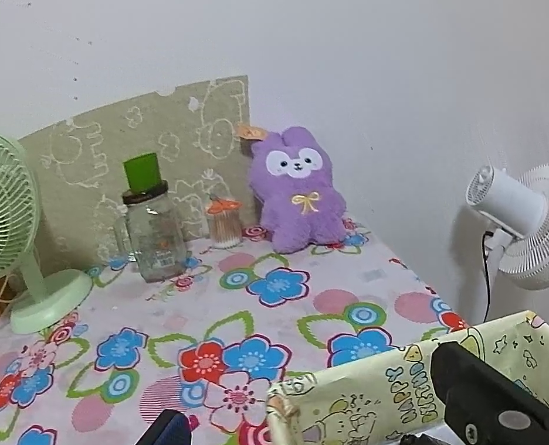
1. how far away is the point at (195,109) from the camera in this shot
The depth of the point at (195,109) is 604mm.
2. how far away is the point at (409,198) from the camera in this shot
The depth of the point at (409,198) is 736mm.
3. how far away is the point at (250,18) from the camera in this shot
The depth of the point at (250,18) is 565mm.
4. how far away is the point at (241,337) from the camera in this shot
The depth of the point at (241,337) is 377mm.
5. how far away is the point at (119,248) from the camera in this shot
The depth of the point at (119,248) is 650mm.
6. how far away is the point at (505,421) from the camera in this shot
The depth of the point at (505,421) is 51mm.
